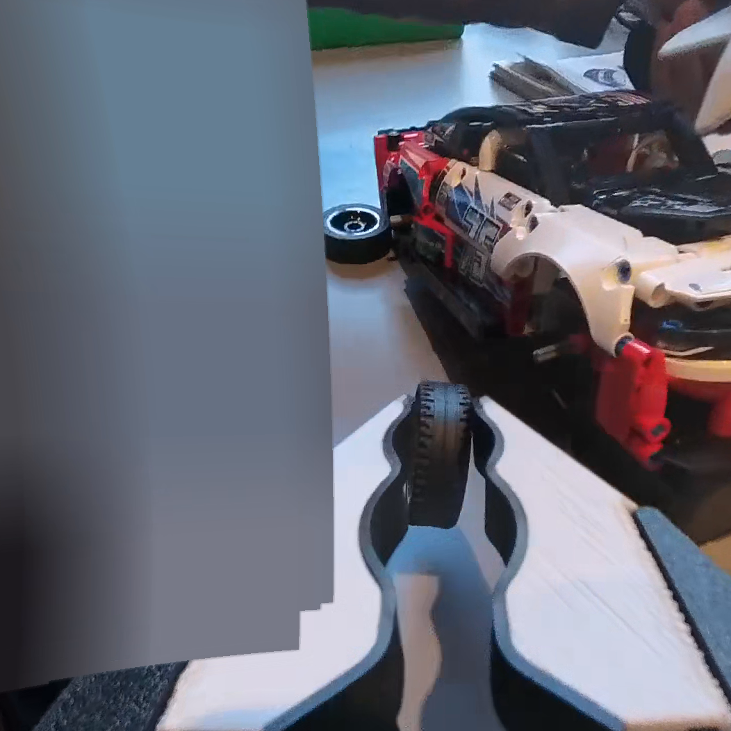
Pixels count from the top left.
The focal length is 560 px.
> From this vantage point, how far off is pixel (359, 717)?
63 mm.
> Which is closer to the camera if you compare pixel (570, 7) and pixel (674, 226)?
The closer one is pixel (674, 226).
> camera to pixel (697, 404) distance pls
I'd say 141 mm.
> If I drew a straight line from pixel (570, 7) to pixel (716, 1), how long would it be?
About 71 mm, straight-line.
> checking depth order, pixel (716, 1) or pixel (672, 314) nearer the camera?
That would be pixel (672, 314).
> How far would I have to move to get from pixel (697, 404) to pixel (672, 314) in a straight line?
Just about 25 mm.
> Find out if pixel (582, 169) is farther than 500 mm from the camera
nope
